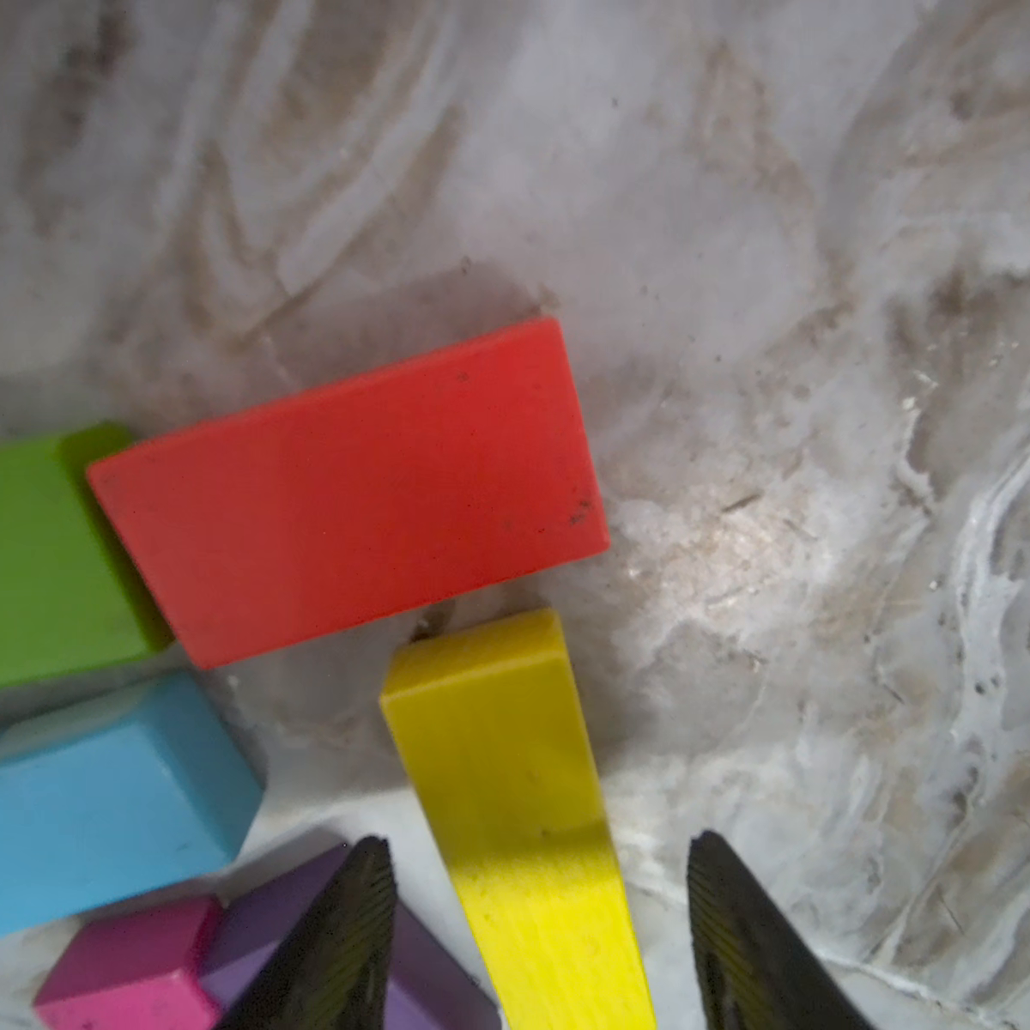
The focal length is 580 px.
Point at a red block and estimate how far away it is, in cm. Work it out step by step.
Pixel: (401, 487)
Edge pixels: (139, 568), (583, 431)
Size in the image = sqrt((583 - 139)**2 + (568 - 431)**2) = 465 px
Physical size ~ 6.0 cm
Distance = focal length * physical size / size in the image = 580 * 6.0 / 465 = 7.5 cm
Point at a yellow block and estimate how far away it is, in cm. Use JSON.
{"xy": [481, 705], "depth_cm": 8.8}
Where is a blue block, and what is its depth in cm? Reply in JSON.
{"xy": [98, 802], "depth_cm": 8.8}
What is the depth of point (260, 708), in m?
0.10
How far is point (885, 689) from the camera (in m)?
0.11
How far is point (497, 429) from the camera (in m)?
0.07
